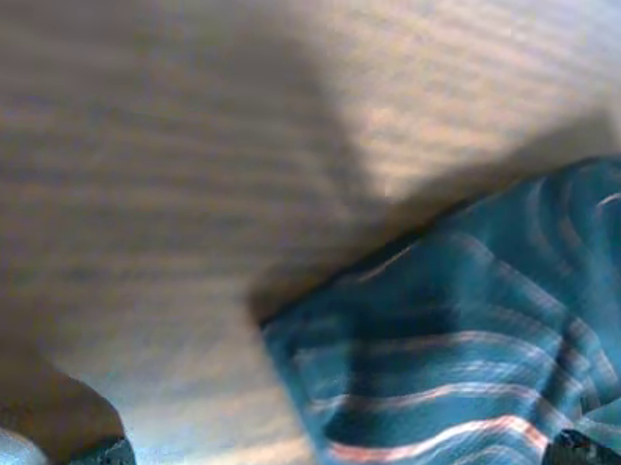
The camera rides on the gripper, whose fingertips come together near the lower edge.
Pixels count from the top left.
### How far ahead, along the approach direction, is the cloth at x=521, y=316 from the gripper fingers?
4.3cm ahead.

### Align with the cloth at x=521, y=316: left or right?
I'm going with right.

